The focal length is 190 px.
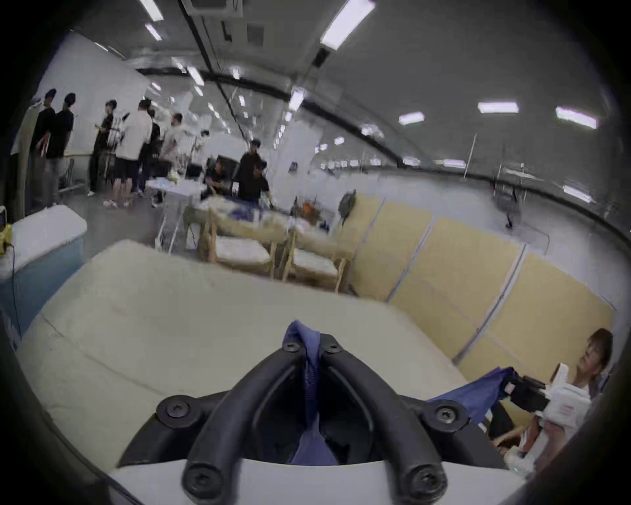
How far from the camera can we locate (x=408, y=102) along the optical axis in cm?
429.1

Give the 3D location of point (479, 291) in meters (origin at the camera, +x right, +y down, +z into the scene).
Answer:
(1.258, 0.294, 1.060)

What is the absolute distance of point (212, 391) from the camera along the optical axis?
0.365m

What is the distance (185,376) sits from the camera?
1.170ft

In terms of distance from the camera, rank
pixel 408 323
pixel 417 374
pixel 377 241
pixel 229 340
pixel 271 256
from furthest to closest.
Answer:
pixel 377 241 → pixel 271 256 → pixel 408 323 → pixel 417 374 → pixel 229 340

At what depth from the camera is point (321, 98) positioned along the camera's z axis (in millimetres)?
5061

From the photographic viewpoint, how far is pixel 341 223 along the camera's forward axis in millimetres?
3454

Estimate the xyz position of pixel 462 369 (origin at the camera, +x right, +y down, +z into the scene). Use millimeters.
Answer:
(1105, 874, 934)

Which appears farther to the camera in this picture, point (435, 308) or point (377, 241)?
point (377, 241)

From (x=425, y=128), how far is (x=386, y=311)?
23.962ft

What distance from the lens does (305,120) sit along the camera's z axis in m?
5.526

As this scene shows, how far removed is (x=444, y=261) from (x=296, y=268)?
4.386 ft

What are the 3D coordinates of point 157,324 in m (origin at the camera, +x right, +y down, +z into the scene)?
(-0.525, 0.235, 0.444)

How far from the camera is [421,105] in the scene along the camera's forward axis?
4.039 m

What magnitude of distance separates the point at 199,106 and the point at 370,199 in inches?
300.55

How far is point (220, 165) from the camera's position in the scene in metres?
2.894

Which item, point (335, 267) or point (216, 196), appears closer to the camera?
point (335, 267)

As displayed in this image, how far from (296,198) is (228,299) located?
21.447 ft

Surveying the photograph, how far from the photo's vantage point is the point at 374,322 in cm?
106.8

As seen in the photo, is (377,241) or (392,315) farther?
(377,241)

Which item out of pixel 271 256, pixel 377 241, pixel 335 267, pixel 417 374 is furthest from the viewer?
pixel 377 241

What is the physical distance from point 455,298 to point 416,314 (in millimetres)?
420

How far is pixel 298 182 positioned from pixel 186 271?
620.2 cm
